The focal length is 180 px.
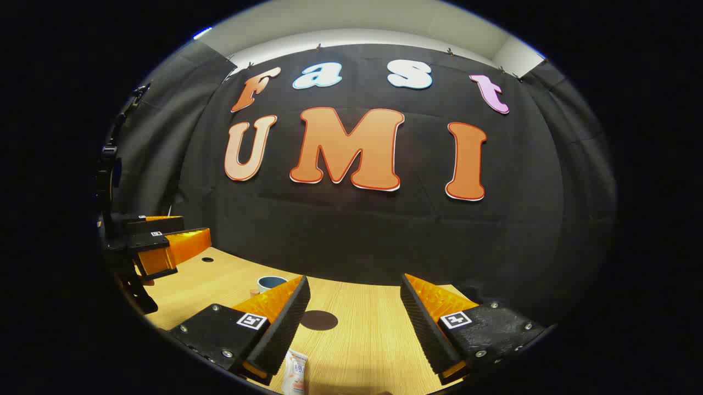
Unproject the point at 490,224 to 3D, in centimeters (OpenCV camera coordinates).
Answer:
(45.0, 8.1, 45.5)

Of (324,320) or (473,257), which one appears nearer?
(324,320)

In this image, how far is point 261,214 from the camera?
1.913 ft

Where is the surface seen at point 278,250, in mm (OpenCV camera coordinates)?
(-272, 196, 575)

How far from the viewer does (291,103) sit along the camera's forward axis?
57.5cm

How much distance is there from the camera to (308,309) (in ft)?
1.166

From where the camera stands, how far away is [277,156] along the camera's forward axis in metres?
0.575

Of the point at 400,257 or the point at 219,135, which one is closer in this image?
the point at 400,257

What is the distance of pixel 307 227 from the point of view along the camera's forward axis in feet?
1.828

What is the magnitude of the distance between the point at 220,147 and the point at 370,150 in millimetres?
724

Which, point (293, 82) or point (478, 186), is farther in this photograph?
point (293, 82)

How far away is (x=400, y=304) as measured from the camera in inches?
16.14

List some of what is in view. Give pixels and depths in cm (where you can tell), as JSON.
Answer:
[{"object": "coaster", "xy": [319, 320], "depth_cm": 31.3}, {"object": "cup", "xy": [271, 283], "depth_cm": 33.0}, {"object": "white toothpaste", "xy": [295, 373]}]

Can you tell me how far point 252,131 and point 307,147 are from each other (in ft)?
1.028

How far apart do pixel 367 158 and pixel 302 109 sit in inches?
13.75

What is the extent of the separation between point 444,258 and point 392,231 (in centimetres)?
20.9

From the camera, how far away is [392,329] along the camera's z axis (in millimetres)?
290

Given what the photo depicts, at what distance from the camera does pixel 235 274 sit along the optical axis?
0.436 metres
